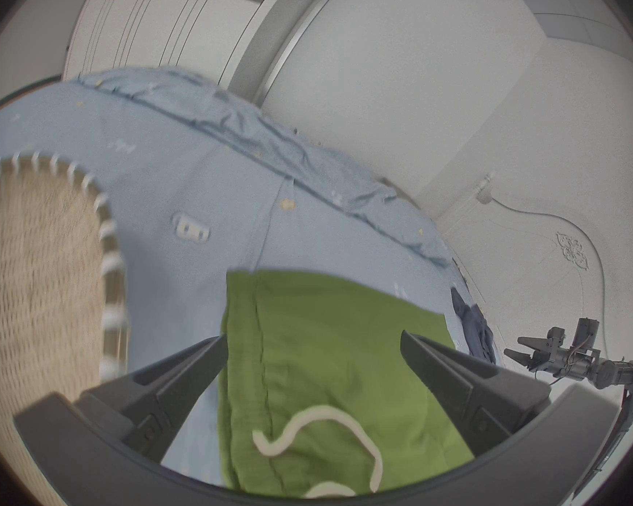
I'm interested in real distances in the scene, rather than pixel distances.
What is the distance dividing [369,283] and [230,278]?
24.4 cm

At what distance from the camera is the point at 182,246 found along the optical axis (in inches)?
7.06

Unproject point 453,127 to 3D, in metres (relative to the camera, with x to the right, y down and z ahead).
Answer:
(1.134, -1.017, 1.144)

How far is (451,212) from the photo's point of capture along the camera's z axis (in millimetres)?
1117

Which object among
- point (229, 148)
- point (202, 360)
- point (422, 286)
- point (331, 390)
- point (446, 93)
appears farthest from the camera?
point (446, 93)

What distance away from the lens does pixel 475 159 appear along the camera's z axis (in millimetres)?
1079

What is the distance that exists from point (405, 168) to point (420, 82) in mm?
704

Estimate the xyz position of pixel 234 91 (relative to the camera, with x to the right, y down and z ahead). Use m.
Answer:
(-0.429, -0.839, 0.732)

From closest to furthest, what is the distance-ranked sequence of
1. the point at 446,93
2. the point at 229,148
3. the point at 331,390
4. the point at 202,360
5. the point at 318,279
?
the point at 202,360 → the point at 331,390 → the point at 318,279 → the point at 229,148 → the point at 446,93

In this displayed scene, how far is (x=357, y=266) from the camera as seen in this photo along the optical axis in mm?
352

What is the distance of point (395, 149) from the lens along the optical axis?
1.319 m

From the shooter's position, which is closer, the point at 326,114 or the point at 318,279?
the point at 318,279

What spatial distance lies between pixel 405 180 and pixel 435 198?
0.304 meters

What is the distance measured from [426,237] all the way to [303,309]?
0.632 metres

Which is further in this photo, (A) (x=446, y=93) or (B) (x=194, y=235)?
(A) (x=446, y=93)

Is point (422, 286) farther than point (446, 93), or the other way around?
point (446, 93)

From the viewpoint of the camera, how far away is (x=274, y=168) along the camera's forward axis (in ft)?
1.374

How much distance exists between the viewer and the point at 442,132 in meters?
1.187

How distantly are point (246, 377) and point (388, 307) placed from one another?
24.2 centimetres

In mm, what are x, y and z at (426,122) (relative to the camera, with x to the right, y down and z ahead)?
(867, -1011, 1149)

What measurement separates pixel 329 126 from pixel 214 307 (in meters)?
1.456

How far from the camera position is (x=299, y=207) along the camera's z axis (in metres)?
0.374

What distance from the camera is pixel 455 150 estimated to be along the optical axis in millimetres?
1273
